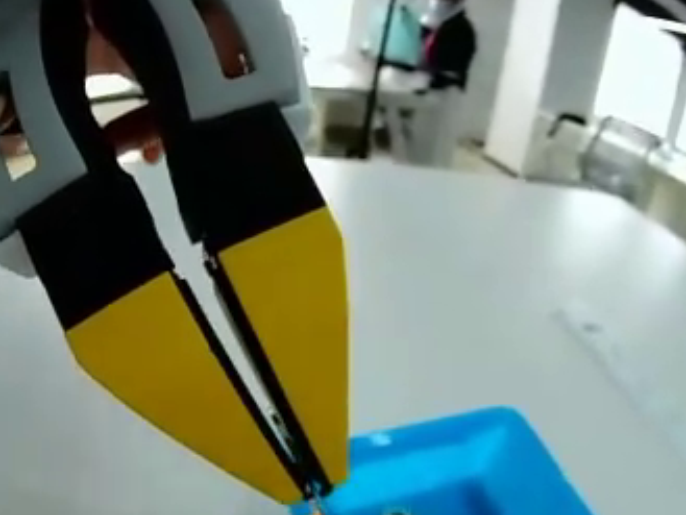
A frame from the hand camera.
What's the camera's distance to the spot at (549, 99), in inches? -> Close to 118.5 inches.
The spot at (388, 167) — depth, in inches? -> It's roughly 30.1 inches from the lens.
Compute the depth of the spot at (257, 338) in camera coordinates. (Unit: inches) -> The camera is 3.1 inches from the spot at (257, 338).
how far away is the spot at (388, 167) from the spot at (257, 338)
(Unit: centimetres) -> About 71.3 centimetres.
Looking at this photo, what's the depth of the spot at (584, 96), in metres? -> That's 3.065 metres.
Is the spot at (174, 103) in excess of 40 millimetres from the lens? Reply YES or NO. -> YES
